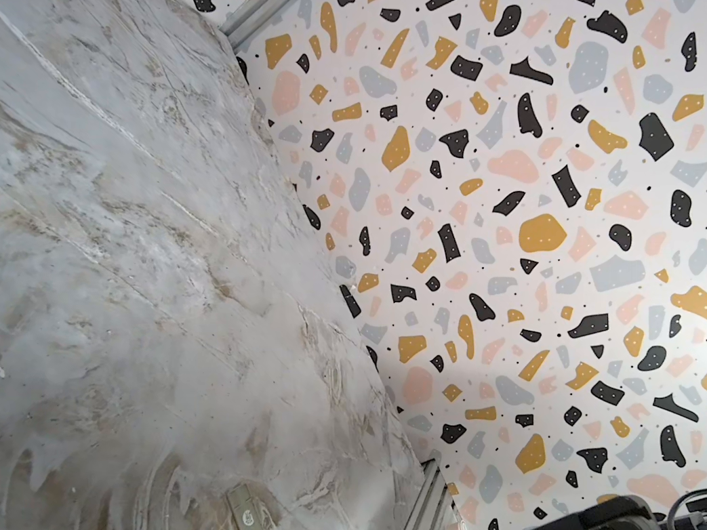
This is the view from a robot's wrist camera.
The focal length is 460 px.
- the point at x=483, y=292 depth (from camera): 707 mm.
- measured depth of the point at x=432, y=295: 731 mm.
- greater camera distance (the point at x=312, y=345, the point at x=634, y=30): The point at x=634, y=30.
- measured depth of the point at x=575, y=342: 665 mm.
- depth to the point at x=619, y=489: 640 mm.
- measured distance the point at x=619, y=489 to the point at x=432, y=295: 406 mm.
